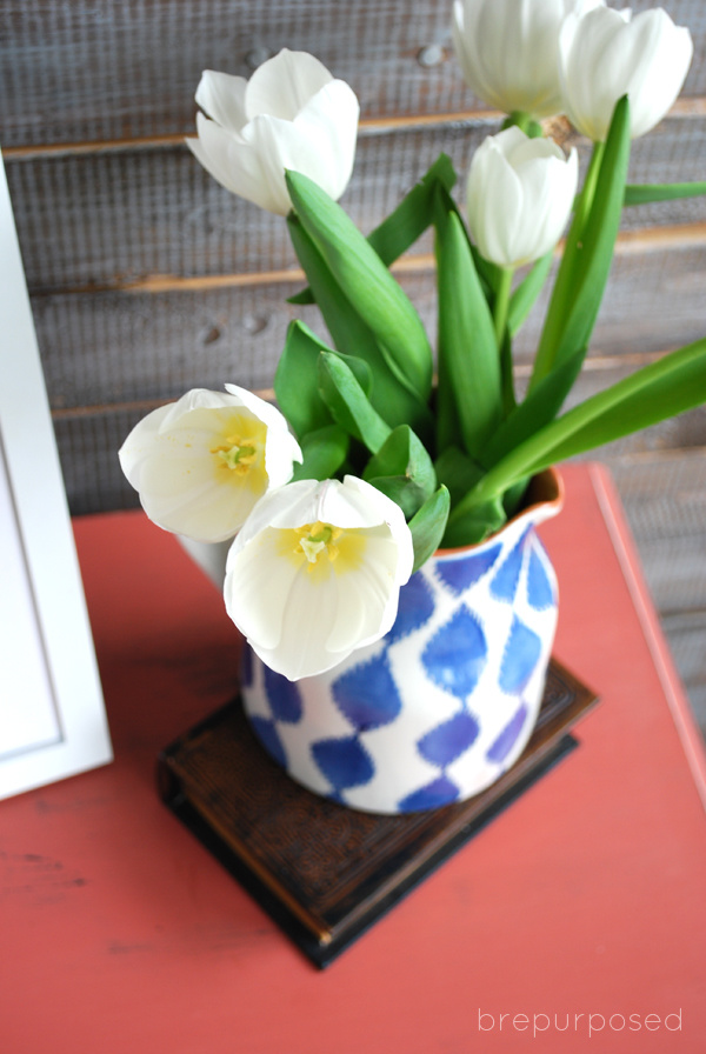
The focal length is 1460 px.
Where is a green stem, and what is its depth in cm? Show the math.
Pixel: (567, 272)
Endpoints: (530, 389), (600, 142)
Size in pixels = √((600 - 530)² + (389 - 142)²) = 257 px
True size ≈ 10.8 cm
Distance from the camera = focal length × true size / size in pixels = 1460 × 10.8 / 257 = 61.4 cm
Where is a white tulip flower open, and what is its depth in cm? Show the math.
Pixel: (317, 573)
Endpoints: (260, 658), (375, 491)
Size in pixels = √((375 - 260)² + (658 - 491)²) = 203 px
True size ≈ 7.4 cm
Distance from the camera = focal length × true size / size in pixels = 1460 × 7.4 / 203 = 53.2 cm
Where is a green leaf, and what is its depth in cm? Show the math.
Pixel: (587, 255)
Endpoints: (533, 385), (625, 95)
Size in pixels = √((625 - 533)² + (385 - 95)²) = 304 px
True size ≈ 12.4 cm
Distance from the camera = focal length × true size / size in pixels = 1460 × 12.4 / 304 = 59.6 cm
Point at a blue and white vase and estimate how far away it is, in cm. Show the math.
Pixel: (427, 680)
Endpoints: (305, 786), (561, 501)
Size in pixels = √((561 - 305)² + (786 - 501)²) = 383 px
True size ≈ 17.0 cm
Distance from the camera = focal length × true size / size in pixels = 1460 × 17.0 / 383 = 64.8 cm
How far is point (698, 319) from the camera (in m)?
0.92
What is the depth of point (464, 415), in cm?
61.3
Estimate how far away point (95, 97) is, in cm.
70.3
